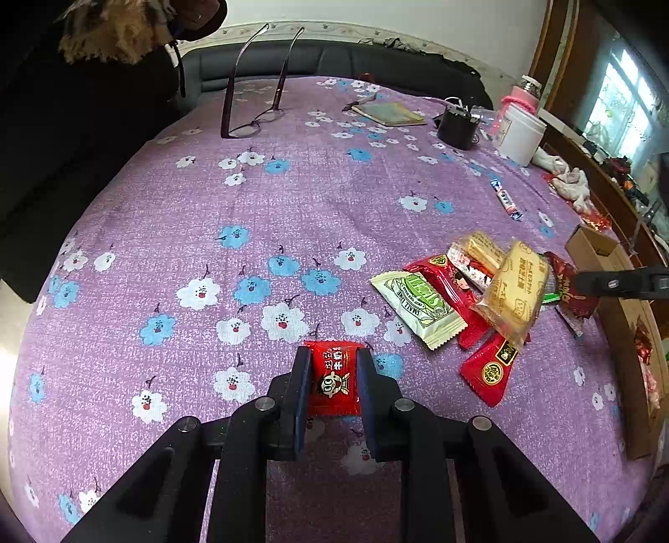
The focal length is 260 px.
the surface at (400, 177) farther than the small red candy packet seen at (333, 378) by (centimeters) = 12.2
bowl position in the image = No bowl in this image
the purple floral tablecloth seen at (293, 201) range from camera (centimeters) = 19.5
